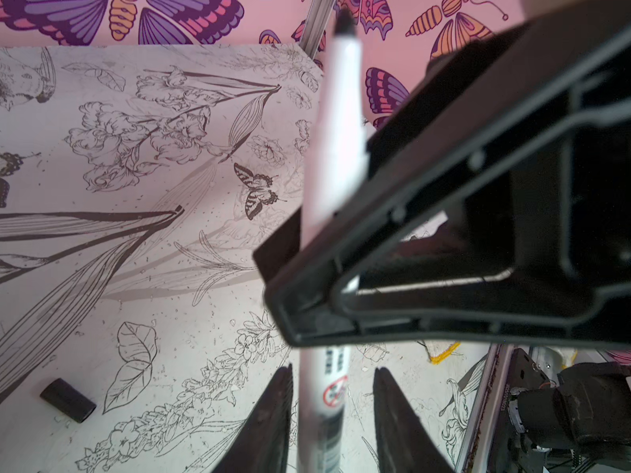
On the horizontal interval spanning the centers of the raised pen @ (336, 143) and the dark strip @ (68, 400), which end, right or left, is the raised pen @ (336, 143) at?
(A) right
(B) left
(A)
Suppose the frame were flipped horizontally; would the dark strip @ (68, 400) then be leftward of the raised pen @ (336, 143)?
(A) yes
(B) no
(B)
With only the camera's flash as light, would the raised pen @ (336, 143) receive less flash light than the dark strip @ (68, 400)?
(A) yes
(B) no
(B)
